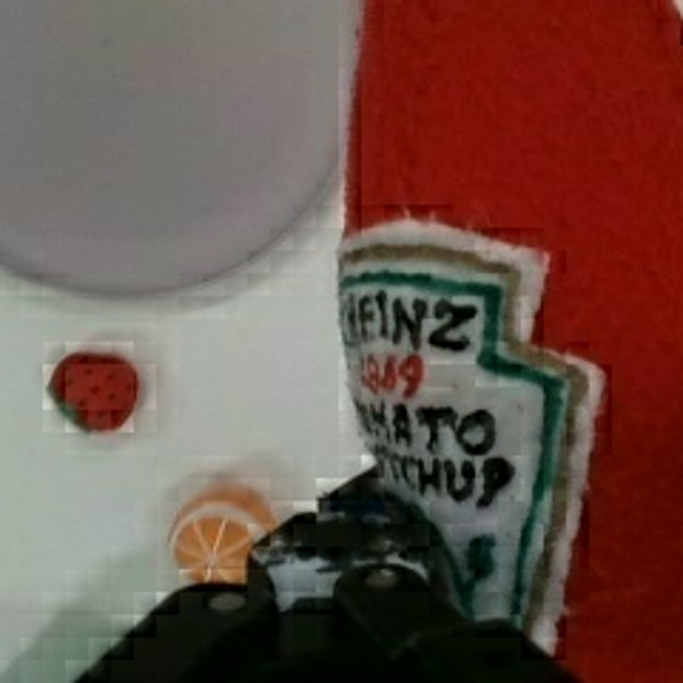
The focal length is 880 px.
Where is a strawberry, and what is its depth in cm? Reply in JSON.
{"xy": [95, 379], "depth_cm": 41.1}
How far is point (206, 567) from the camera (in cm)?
41.2
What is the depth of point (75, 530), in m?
0.407
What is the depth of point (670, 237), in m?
0.128
